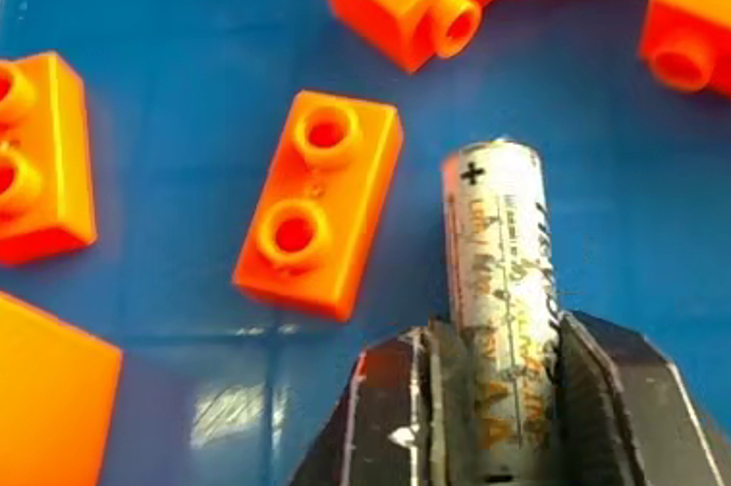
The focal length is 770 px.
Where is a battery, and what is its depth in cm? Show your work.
Location: (500, 284)
Endpoints: (457, 328), (557, 317)
Size in pixels = √((557 − 457)² + (328 − 317)²) = 101 px
Real size ≈ 1.2 cm
Depth = focal length × real size ÷ size in pixels = 770 × 1.2 ÷ 101 = 9.1 cm
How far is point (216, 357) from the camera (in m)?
0.110
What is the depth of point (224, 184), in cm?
11.9
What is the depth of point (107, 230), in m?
0.119
